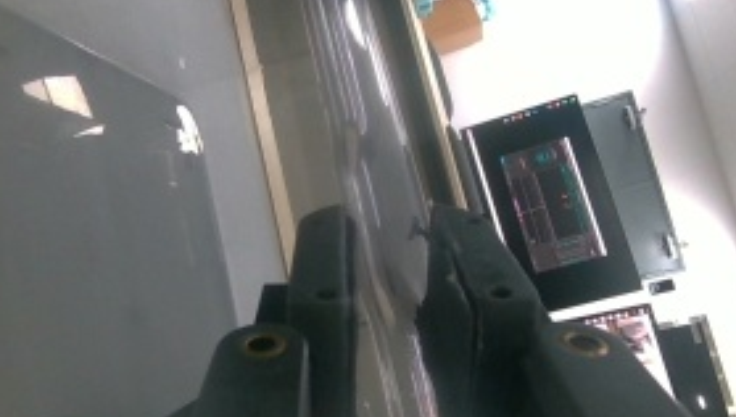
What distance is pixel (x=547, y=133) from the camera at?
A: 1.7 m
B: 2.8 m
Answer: A
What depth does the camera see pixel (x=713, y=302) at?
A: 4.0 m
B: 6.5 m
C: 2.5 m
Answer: A
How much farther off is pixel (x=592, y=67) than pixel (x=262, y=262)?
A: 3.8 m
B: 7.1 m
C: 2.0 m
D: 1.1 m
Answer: A
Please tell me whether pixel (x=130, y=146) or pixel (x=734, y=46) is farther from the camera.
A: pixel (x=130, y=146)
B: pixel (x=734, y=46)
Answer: B
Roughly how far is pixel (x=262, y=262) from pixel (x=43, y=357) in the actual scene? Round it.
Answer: 0.2 m
